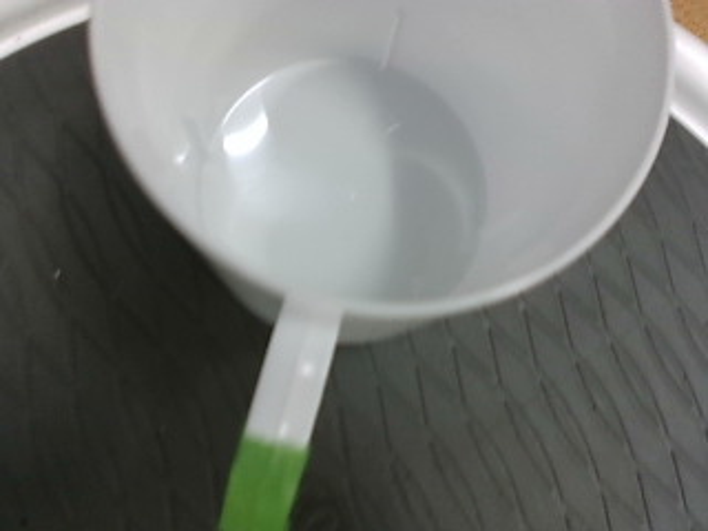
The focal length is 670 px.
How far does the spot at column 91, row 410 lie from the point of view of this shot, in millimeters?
around 147 millimeters
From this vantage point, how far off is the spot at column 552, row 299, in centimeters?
around 16.4 centimeters
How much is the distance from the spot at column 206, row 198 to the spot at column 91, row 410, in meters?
around 0.052 meters
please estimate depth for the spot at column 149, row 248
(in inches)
around 6.2 inches
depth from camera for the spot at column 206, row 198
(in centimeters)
around 14.6 centimeters
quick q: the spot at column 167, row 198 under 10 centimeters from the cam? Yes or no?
yes
